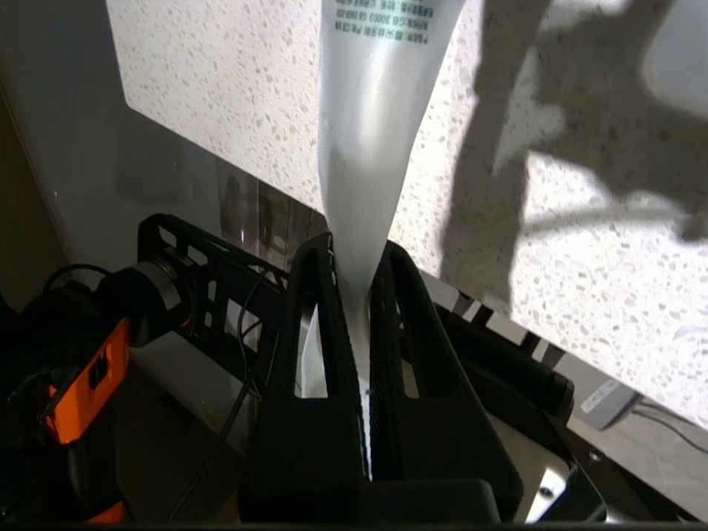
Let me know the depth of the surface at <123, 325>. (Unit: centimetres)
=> 46.4 centimetres, roughly.
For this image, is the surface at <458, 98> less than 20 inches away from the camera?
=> Yep.
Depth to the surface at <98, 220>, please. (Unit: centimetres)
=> Roughly 127.9 centimetres.
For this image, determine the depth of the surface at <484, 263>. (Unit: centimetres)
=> 26.1 centimetres or so.
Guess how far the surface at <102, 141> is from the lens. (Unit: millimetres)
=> It's 1080 millimetres away.
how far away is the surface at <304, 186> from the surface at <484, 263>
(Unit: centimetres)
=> Estimated: 12.2 centimetres.
